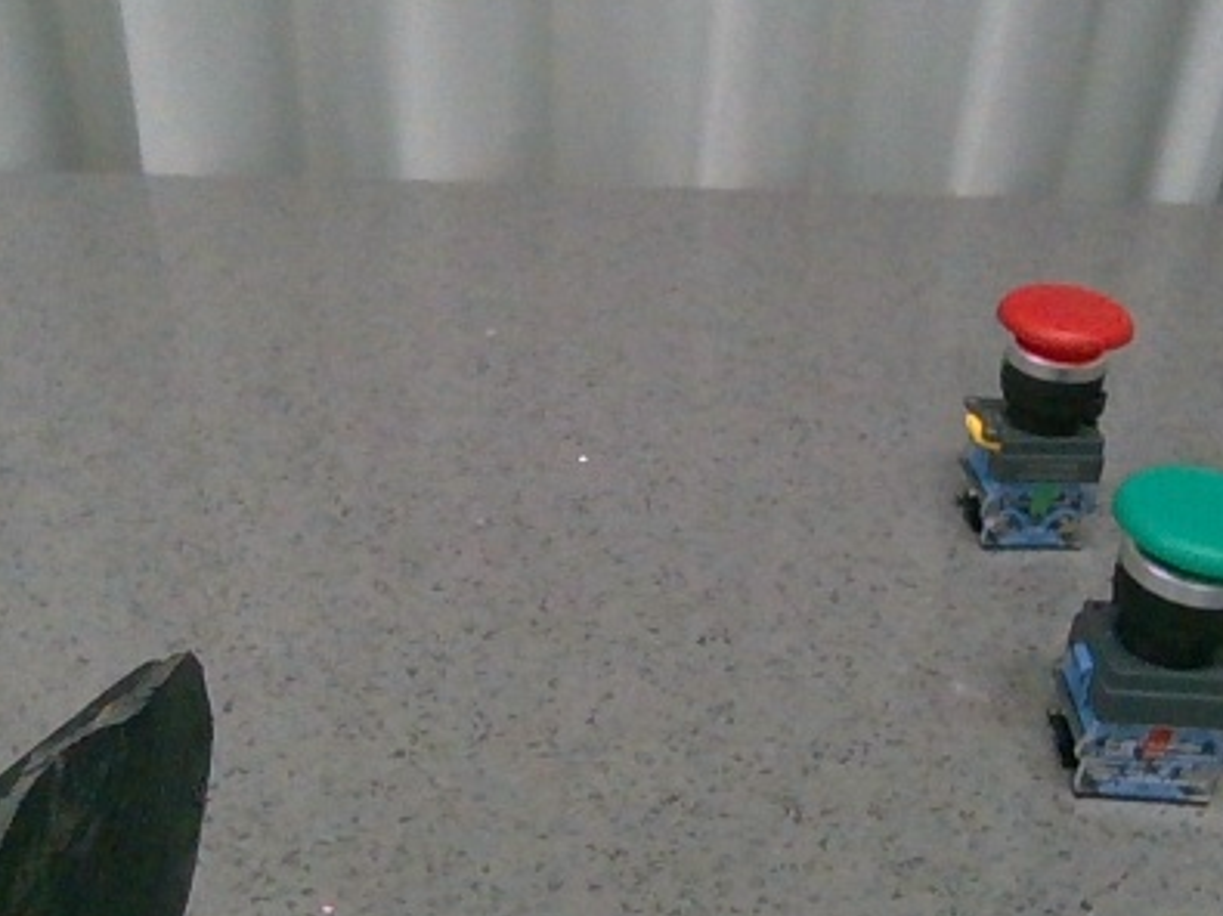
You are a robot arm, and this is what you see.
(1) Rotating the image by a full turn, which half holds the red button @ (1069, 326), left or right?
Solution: right
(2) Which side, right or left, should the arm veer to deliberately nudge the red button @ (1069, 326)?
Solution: right
